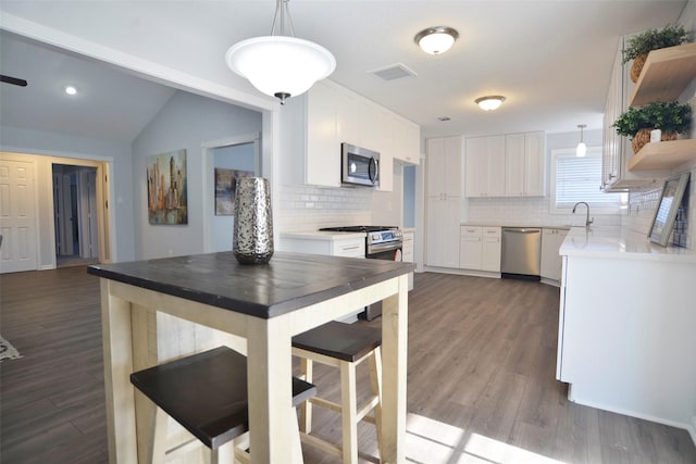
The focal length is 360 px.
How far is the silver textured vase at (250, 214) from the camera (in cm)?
137.0
